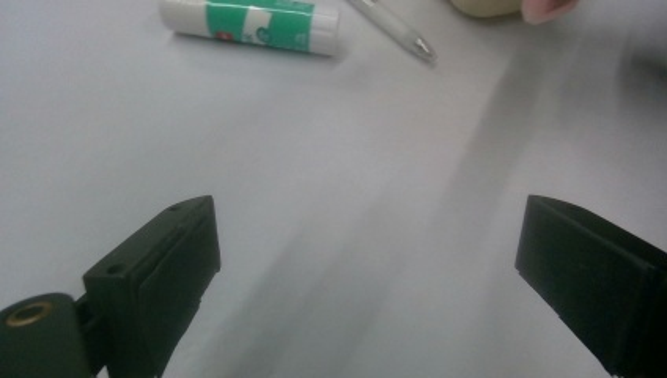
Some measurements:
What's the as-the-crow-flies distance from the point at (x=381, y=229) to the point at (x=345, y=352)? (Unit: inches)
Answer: 2.1 in
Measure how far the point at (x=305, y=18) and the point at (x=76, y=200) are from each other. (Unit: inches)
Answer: 5.5 in
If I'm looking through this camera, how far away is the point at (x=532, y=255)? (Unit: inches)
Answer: 3.2 in
